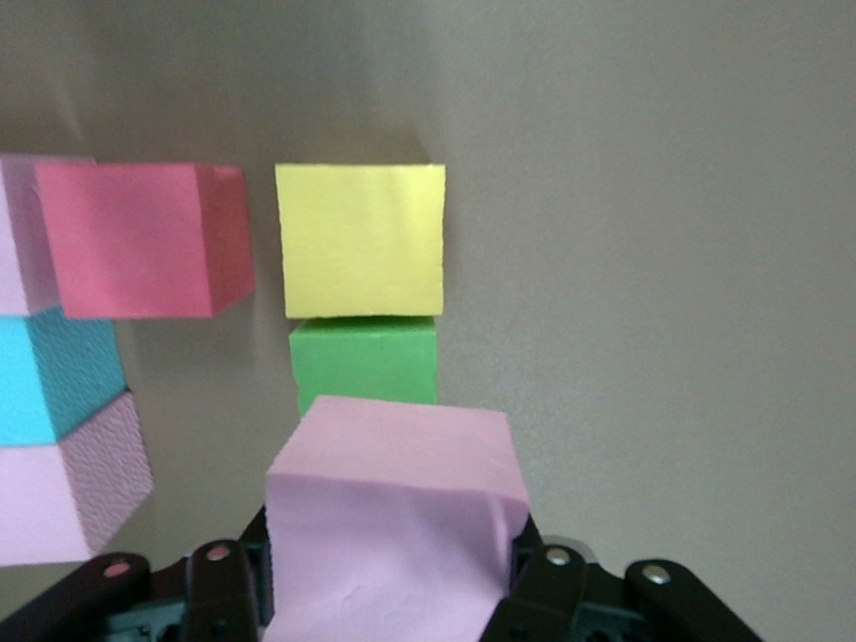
The move from the matte yellow block at column 361, row 224 to the pink block at column 150, row 240 in camera left/right, up/down and forward/back is 8.0 centimetres left, 0.6 centimetres down and 0.3 centimetres back.
If the matte yellow block at column 361, row 224 were picked up and set down at the purple block at column 28, row 280, it would have traveled across the image to the left.
